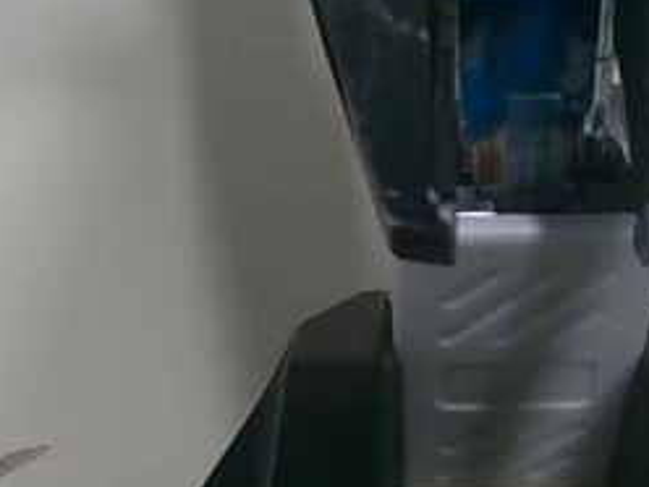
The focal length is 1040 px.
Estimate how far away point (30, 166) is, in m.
0.129
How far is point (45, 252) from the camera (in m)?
0.121
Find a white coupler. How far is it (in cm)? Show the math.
Position in the image: (519, 362)
Edges: (399, 356), (637, 356)
Size in the image = 637 - 399 = 238 px
Real size ~ 1.8 cm
Distance from the camera = focal length * real size / size in the image = 1040 * 1.8 / 238 = 7.9 cm
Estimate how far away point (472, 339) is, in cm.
7.8
